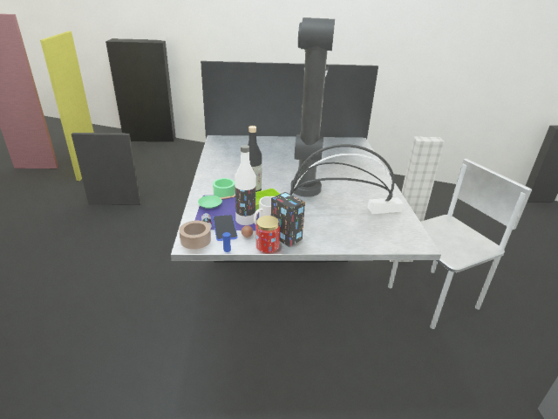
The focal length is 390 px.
* **the bowl seen at (209, 202) depth from viewpoint (meters):** 1.61
* **the box seen at (289, 217) depth (meters):** 1.31
* **lens-to-phone seen at (223, 226) distance (meters):** 1.45
* **Euclidean distance the point at (196, 237) to the point at (203, 230) (meters):** 0.08
* **measured depth of the point at (196, 237) (meters):** 1.32
* **the bowl seen at (209, 202) ↔ the phone seen at (223, 226) distance (meters):** 0.20
* **further back: the point at (447, 413) or the point at (34, 298):** point at (34, 298)
